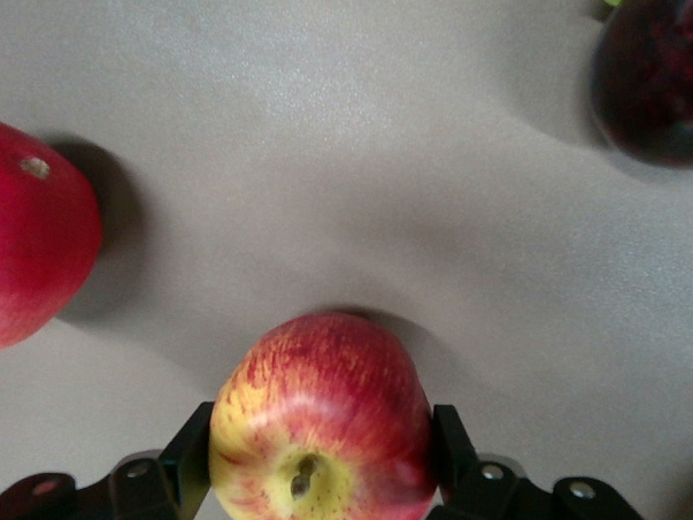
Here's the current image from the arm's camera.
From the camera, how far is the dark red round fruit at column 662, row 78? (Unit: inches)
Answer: 4.3 in
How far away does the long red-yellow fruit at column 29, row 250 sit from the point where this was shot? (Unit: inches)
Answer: 5.2 in
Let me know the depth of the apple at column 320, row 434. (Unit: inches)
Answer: 4.7 in
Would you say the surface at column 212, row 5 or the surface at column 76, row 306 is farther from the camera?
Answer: the surface at column 76, row 306
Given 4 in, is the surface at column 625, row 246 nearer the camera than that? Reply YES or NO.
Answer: NO
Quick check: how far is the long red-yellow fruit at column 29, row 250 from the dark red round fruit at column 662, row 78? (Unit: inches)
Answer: 7.0 in
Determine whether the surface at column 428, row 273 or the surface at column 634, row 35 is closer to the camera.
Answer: the surface at column 634, row 35
